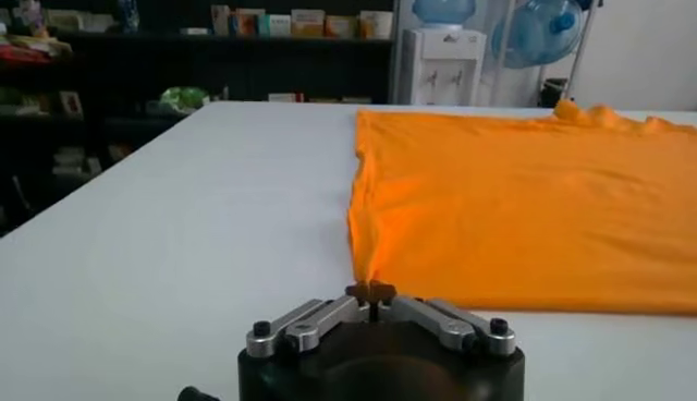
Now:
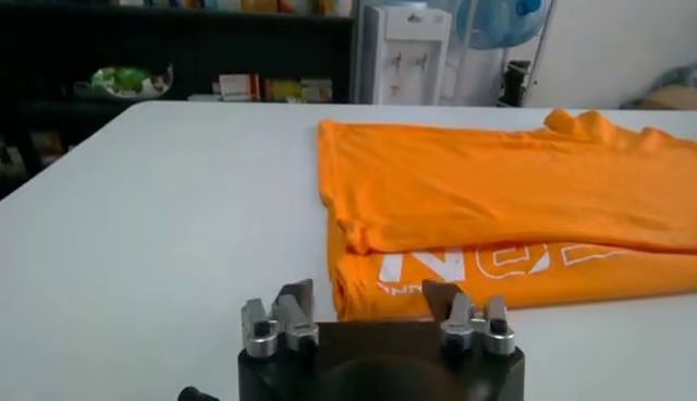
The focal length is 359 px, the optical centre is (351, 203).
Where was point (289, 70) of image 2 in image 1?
[331, 89]
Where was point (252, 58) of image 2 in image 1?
[298, 79]
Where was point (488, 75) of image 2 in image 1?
[524, 94]
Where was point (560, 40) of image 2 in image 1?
[599, 58]
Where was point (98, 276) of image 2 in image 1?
[191, 203]
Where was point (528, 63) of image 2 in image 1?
[565, 80]
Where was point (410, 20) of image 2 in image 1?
[445, 40]
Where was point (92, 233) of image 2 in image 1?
[184, 181]
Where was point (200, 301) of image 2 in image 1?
[264, 219]
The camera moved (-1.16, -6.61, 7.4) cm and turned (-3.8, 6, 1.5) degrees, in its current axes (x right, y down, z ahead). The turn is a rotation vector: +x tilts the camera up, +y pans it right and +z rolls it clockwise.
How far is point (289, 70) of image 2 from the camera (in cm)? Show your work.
Match in image 1: (331, 89)
Lens distortion: small
With the camera's turn undone = (331, 89) rotated by (3.8, -6, -1.5) degrees = (289, 62)
Parallax in y = 62 - 70 = -8 px, too small to triangulate
Depth by eye: about 171.6 cm
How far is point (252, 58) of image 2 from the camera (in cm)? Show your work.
Match in image 1: (298, 79)
Lens distortion: small
With the camera's turn undone = (298, 79) rotated by (3.8, -6, -1.5) degrees = (253, 51)
Parallax in y = 51 - 58 = -7 px, too small to triangulate
Depth by eye: about 167.0 cm
